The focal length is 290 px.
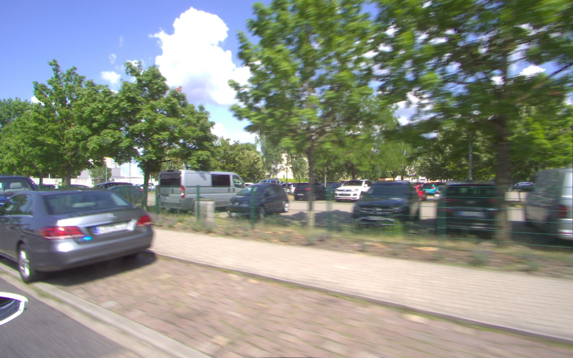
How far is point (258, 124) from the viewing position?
8.16 m

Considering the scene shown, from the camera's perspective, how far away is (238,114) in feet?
27.2

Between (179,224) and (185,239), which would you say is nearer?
(185,239)

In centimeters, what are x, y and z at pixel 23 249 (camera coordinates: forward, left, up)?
(479, 431, -102)

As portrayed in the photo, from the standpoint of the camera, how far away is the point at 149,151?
43.2ft

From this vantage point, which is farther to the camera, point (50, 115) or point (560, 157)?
point (50, 115)

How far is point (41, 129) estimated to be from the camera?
55.5ft

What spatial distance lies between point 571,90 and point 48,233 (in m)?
9.56

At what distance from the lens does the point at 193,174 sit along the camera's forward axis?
561 inches

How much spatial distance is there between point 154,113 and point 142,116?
0.58 metres

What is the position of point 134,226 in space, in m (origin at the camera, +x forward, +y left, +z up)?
(5.19, 2.70, -0.72)

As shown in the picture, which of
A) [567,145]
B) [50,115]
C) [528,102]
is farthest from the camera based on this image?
[50,115]

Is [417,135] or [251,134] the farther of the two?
[251,134]

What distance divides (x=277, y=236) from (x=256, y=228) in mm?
1335

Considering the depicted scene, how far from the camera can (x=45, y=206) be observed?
4762 millimetres

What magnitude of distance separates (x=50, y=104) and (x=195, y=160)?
11.7 meters

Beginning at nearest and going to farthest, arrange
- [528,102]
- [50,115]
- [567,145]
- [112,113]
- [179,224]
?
[528,102], [179,224], [112,113], [567,145], [50,115]

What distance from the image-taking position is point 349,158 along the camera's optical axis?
22222 millimetres

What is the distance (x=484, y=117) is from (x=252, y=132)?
19.7ft

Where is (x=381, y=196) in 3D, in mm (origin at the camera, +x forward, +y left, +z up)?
(6561, -2113, -258)

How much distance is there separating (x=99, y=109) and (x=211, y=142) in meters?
5.00

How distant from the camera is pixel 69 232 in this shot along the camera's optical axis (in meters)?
4.43

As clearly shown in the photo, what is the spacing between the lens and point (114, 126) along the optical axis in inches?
500
